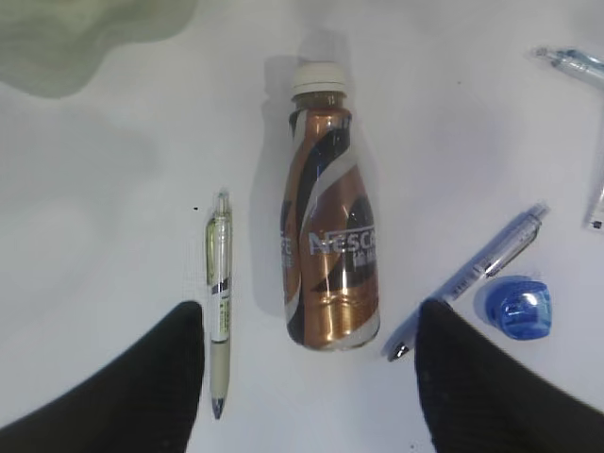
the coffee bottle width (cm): 5.1
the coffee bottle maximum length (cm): 16.3
